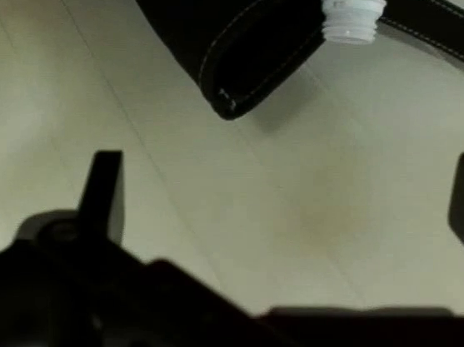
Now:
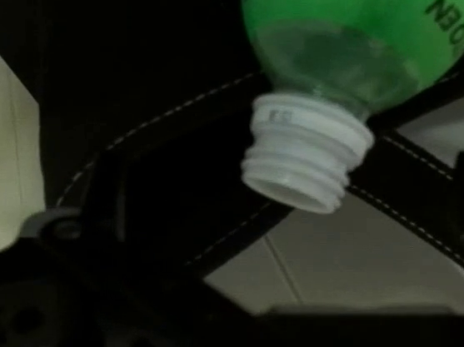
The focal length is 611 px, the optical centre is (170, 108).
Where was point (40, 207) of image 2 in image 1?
[108, 54]
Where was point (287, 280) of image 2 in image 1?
[310, 70]
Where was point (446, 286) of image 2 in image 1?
[414, 54]
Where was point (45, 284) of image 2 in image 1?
on the gripper
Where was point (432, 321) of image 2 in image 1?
on the gripper
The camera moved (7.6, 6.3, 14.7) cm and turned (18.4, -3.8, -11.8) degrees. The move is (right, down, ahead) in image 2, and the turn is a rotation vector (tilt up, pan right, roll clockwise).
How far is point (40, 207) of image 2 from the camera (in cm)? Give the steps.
In image 1: (108, 54)
Lens distortion: small
With the camera's turn undone = (108, 54) rotated by (-18.4, 3.8, 11.8) degrees = (140, 244)
Disparity in x = 140 - 40 = 100 px
Pixels from centre = 140 - 170 = -30 px
Depth = (focal length * move right - pixels from centre * move ahead) / disparity = (611 * 7.6 - (-30) * 14.7) / 100 = (4643.6 - (-441)) / 100 = 5084.6 / 100 = 50.8 cm
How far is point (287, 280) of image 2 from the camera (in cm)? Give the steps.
In image 1: (310, 70)
Lens distortion: small
With the camera's turn undone = (310, 70) rotated by (-18.4, 3.8, 11.8) degrees = (344, 306)
Disparity in x = 344 - 287 = 57 px
Pixels from centre = 344 - 170 = 174 px
Depth = (focal length * move right - pixels from centre * move ahead) / disparity = (611 * 7.6 - 174 * 14.7) / 57 = (4643.6 - 2557.8) / 57 = 2085.8 / 57 = 36.6 cm
